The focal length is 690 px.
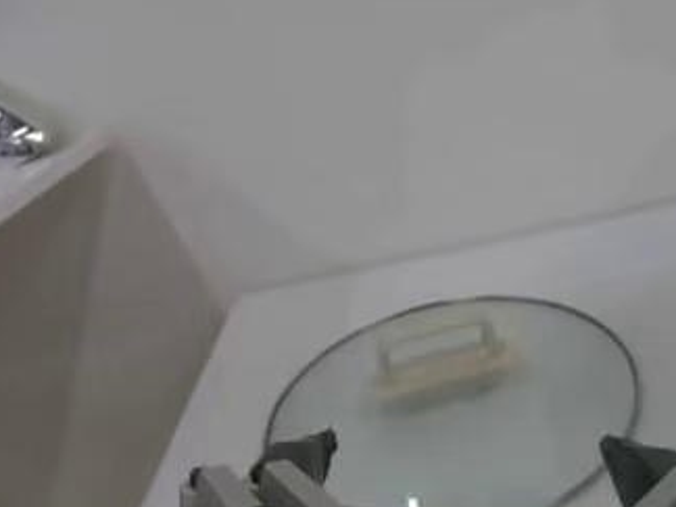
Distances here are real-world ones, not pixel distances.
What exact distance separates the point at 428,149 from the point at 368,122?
0.067m

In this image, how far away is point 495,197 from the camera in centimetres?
71.8

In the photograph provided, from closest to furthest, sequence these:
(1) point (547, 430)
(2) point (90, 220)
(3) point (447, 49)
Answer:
(1) point (547, 430), (3) point (447, 49), (2) point (90, 220)

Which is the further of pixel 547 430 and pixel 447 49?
pixel 447 49

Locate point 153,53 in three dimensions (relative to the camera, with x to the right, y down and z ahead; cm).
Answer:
(-17.2, -18.9, 69.2)

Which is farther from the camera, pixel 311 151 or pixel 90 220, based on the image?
pixel 90 220

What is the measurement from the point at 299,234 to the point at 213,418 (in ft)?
0.813

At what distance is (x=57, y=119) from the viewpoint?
0.714 m

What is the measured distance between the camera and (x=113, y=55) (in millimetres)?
698

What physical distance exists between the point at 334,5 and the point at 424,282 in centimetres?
27.8

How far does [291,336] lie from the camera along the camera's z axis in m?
0.666

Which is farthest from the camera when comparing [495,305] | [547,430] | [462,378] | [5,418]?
[5,418]

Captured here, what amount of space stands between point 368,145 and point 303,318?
0.612ft

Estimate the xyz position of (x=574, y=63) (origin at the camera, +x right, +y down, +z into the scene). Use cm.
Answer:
(23.2, -18.6, 65.2)

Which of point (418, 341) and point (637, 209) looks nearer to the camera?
point (418, 341)

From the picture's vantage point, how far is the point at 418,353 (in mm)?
495

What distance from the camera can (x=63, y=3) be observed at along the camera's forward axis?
2.237 ft

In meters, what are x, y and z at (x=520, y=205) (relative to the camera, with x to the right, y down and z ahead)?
(0.196, -0.052, 0.718)

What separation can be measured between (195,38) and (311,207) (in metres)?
0.197

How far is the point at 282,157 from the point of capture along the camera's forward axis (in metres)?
0.724

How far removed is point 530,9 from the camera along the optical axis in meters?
0.635

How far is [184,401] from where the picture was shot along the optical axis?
2.829 feet

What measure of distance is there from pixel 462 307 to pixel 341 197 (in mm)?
192
